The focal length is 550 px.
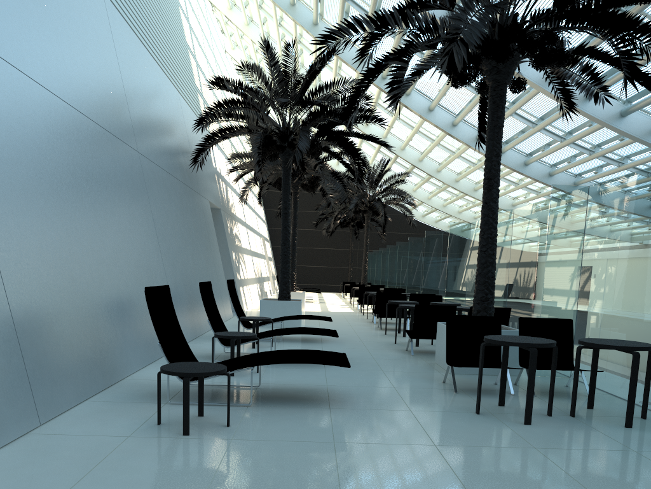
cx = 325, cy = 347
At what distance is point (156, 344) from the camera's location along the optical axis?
8166mm

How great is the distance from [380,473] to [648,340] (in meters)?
4.02

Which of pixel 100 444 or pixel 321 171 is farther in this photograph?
pixel 321 171

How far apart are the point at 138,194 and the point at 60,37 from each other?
8.07ft

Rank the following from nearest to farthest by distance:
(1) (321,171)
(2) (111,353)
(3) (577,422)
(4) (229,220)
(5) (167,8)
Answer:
(3) (577,422) < (2) (111,353) < (5) (167,8) < (1) (321,171) < (4) (229,220)

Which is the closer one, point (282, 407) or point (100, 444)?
point (100, 444)

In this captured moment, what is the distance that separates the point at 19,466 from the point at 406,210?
24.9m

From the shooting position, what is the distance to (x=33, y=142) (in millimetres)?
5451

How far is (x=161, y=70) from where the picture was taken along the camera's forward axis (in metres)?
12.3

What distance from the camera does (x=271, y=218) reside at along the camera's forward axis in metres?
37.7

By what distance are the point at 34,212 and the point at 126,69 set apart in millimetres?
5440

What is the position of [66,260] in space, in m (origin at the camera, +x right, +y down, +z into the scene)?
(-2.66, -0.89, 5.69)

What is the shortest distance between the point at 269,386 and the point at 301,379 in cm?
58

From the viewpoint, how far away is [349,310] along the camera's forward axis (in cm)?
2059

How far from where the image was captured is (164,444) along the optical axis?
428 cm

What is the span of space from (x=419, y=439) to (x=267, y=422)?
1362mm

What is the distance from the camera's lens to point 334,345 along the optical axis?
10475mm

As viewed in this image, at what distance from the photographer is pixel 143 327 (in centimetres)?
774

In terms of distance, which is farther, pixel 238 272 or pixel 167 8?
pixel 238 272

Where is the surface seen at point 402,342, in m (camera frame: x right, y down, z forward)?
(1.58, -0.11, 11.37)

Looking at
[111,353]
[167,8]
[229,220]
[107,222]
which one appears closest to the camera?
[111,353]

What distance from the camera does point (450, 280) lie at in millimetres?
13321

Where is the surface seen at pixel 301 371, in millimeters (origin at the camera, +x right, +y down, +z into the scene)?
(-327, 325, 7603)
